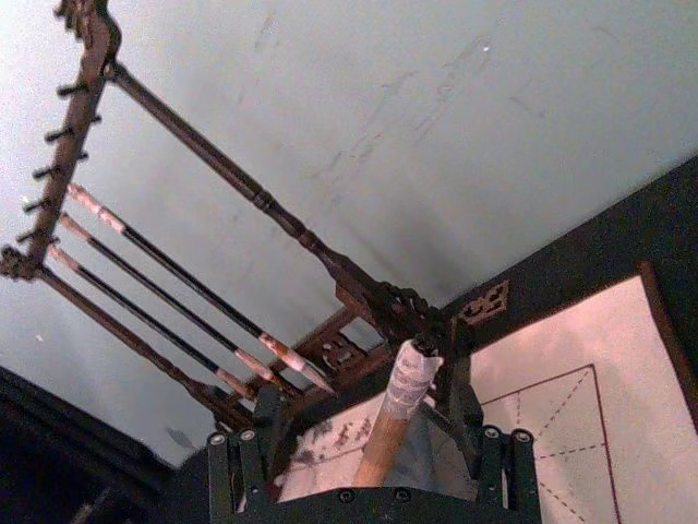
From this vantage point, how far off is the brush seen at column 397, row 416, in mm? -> 162 millimetres or so.
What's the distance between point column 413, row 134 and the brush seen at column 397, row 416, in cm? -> They're about 24.8 centimetres apart.
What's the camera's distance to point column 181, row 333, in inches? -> Maybe 24.8 inches.
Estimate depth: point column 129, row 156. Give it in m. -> I'd estimate 0.448 metres.
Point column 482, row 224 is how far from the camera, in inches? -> Its depth is about 14.8 inches.
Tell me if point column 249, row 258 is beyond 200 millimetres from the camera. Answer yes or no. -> yes
